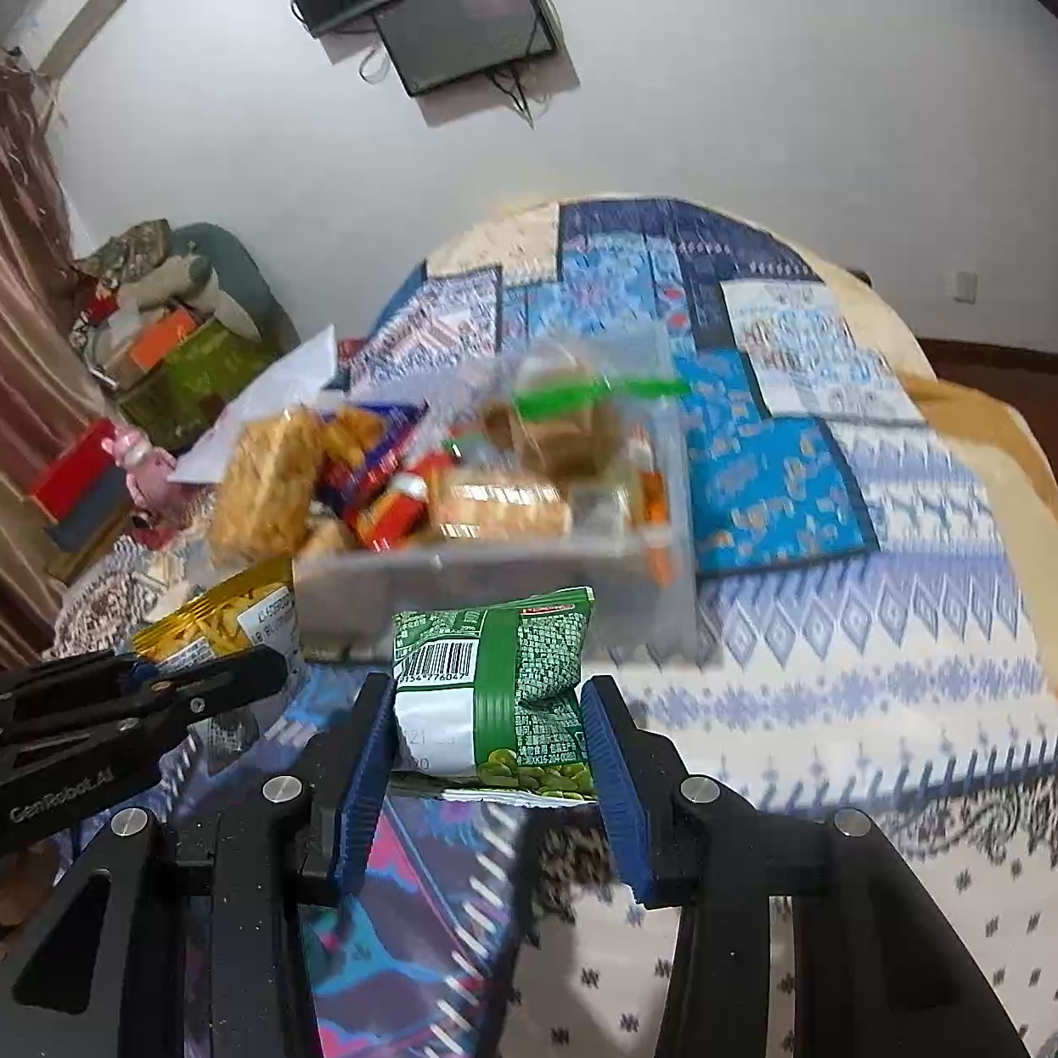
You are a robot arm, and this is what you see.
I'd like to know the width of the green pea packet. Report lengths in mm. No need to be exact. Format: JSON

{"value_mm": 40}

Camera-to-green pea packet range? Report lengths in mm. No need to be exact. Format: JSON

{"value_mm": 109}

